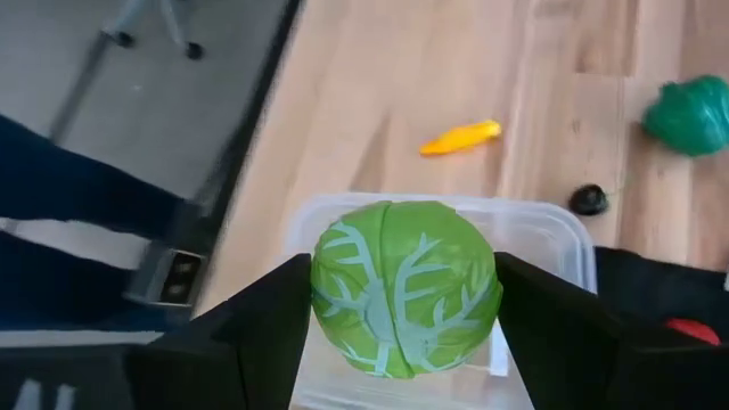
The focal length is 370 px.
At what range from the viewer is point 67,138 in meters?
1.524

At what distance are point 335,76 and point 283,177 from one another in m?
0.110

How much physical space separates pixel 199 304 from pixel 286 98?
205 mm

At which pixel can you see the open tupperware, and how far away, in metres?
(547, 222), 0.204 metres

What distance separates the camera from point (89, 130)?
1514 millimetres

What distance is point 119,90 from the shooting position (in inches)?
60.87

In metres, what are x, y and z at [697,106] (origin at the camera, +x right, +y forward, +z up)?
(0.217, 0.244, 0.066)

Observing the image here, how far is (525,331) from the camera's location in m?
0.085

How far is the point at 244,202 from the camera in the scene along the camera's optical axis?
335mm

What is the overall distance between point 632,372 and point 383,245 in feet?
0.176

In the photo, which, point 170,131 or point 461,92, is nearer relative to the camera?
point 461,92

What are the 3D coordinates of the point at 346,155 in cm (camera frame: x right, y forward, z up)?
(-2.3, 32.9, 4.4)

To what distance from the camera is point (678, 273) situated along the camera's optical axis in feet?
0.799

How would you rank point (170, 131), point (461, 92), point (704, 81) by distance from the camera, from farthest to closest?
point (170, 131) > point (461, 92) > point (704, 81)

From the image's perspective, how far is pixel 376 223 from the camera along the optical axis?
9.6 cm

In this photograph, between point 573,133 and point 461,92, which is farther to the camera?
point 461,92

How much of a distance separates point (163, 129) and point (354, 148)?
54.74 inches

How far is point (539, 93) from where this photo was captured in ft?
1.018
